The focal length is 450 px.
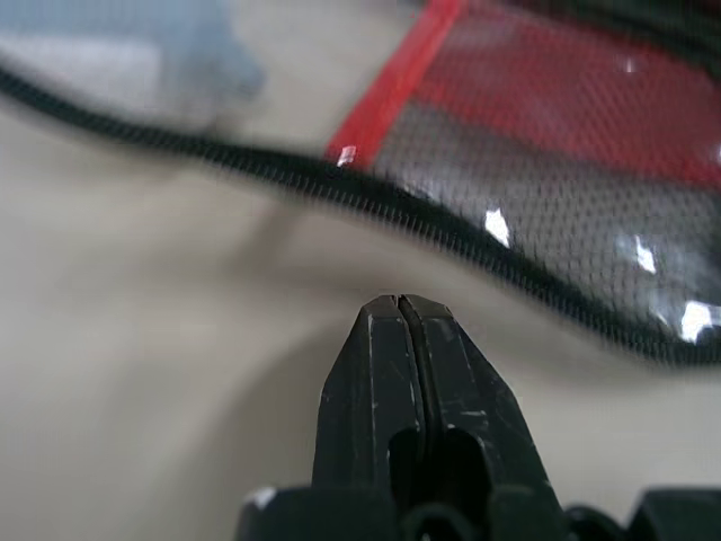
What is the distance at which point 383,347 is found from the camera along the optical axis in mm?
70

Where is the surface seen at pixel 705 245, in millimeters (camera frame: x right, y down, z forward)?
(93, -7, 118)

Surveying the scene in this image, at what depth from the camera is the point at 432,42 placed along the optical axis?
0.150m

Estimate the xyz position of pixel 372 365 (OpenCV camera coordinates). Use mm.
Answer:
(2, 14, 67)

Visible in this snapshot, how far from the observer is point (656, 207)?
12.3 cm

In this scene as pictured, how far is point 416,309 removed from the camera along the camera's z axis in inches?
3.19

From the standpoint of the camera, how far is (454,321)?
0.254 ft

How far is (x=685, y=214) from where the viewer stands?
12.3 cm

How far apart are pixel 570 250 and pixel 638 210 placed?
29 mm

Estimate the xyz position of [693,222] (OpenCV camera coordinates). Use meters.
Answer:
(0.092, -0.014, 0.122)

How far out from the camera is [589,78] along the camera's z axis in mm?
146

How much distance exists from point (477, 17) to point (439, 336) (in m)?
0.142

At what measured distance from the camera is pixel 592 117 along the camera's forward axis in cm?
14.0

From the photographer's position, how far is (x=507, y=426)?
6.1 cm
